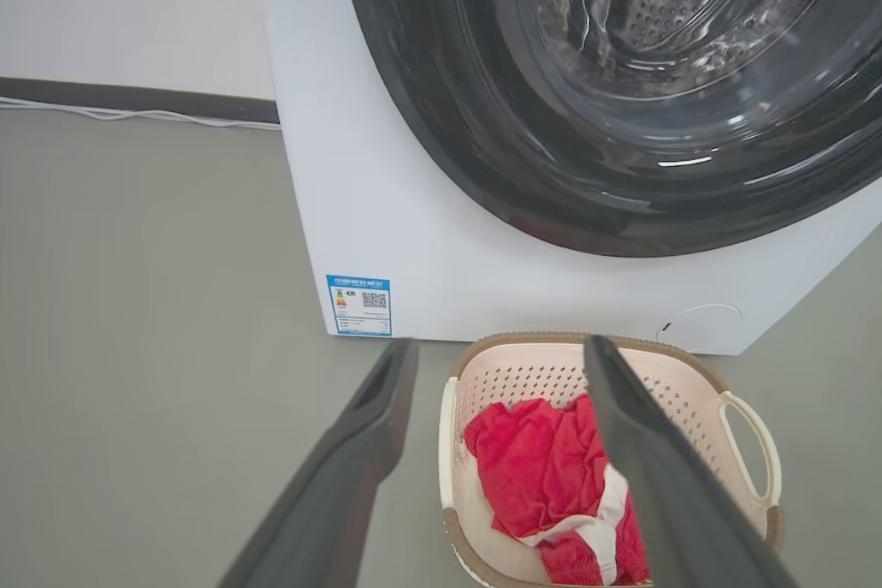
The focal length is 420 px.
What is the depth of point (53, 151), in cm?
71.1
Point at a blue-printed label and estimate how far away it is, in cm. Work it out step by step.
Pixel: (358, 294)
Opposite edges: (332, 305), (390, 305)
Size in the image = 390 - 332 = 58 px
True size ≈ 6.8 cm
Depth = focal length · true size / size in the image = 420 · 6.8 / 58 = 49.2 cm
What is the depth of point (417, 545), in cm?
40.8
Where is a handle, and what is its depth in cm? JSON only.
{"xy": [731, 400], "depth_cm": 41.8}
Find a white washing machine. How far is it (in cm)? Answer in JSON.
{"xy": [597, 161], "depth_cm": 35.3}
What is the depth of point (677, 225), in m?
0.383
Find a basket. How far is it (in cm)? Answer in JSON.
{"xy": [517, 366], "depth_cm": 44.8}
